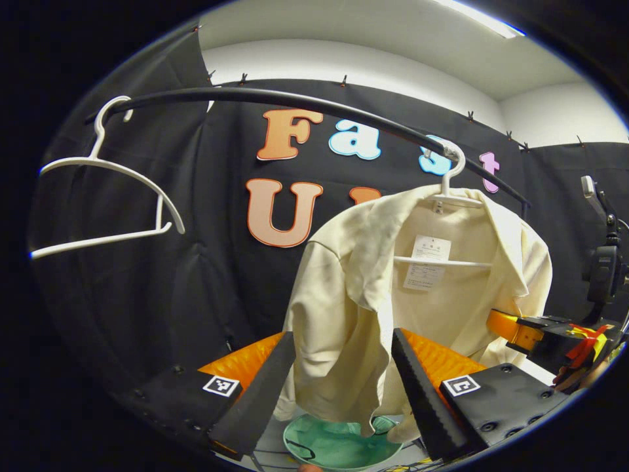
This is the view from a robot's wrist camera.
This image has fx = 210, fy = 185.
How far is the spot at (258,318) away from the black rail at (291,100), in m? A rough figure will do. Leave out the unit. 1.02
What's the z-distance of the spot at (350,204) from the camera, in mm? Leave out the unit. 817
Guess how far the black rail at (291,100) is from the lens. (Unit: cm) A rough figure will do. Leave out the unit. 17
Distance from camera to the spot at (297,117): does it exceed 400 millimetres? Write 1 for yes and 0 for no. 1
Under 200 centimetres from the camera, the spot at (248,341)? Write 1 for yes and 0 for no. 1
